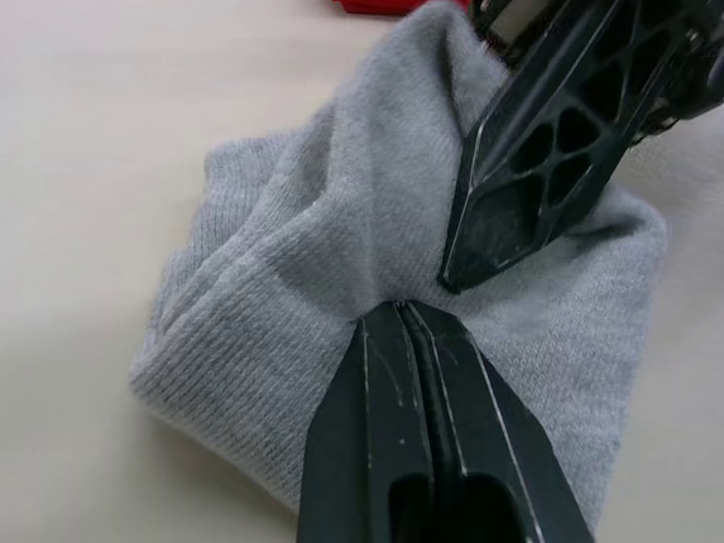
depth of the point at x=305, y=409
79 millimeters
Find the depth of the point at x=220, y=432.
75 millimeters
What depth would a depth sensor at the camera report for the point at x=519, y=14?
131 millimeters
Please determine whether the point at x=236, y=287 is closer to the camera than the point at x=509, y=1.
yep
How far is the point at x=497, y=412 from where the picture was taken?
66 millimeters
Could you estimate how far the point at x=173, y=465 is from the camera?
85 millimeters
